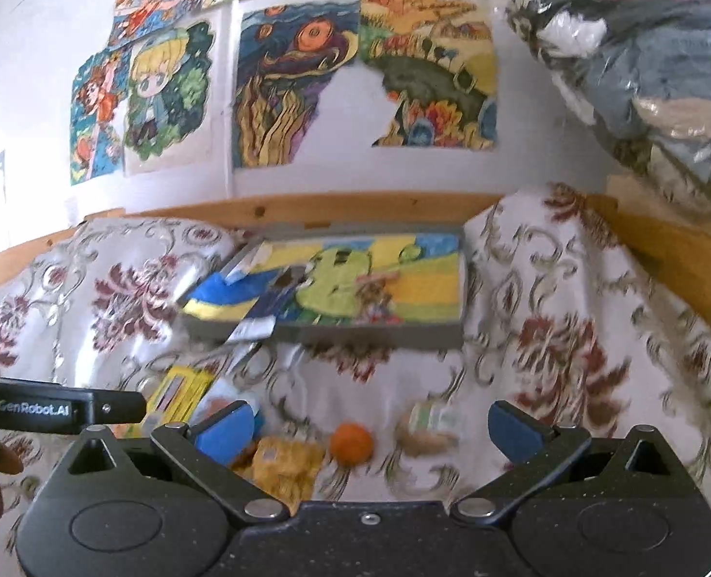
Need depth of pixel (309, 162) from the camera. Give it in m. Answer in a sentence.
The distance from the camera to pixel (309, 162) is 0.687 meters.

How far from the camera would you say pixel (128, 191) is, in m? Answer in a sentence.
The distance between the lens and pixel (128, 191) is 0.750 meters.

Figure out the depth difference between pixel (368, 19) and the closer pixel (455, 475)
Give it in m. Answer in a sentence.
Subtracting the depth of pixel (455, 475) from that of pixel (368, 19) gives 0.332 meters.

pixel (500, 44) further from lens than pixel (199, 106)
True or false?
false

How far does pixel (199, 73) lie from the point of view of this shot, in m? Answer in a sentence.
The depth of pixel (199, 73) is 0.650 meters.

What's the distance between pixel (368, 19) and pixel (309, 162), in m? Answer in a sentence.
The straight-line distance between pixel (368, 19) and pixel (309, 162) is 0.329 meters.

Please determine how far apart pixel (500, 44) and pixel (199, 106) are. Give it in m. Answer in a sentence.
The vector from pixel (500, 44) to pixel (199, 106) has a length of 0.636 meters.

